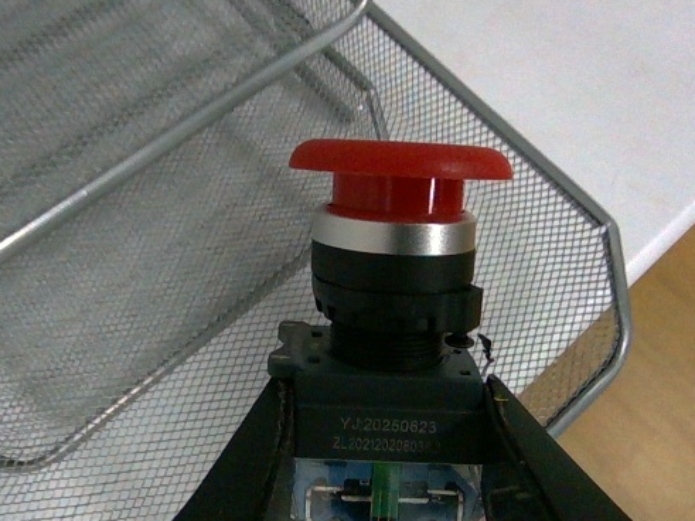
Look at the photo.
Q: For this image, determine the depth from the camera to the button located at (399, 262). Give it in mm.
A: 90 mm.
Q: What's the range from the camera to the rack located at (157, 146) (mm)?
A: 184 mm.
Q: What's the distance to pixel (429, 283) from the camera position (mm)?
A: 92 mm.
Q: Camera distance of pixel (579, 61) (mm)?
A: 379 mm.
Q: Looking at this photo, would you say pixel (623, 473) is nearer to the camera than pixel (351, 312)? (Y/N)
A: N.
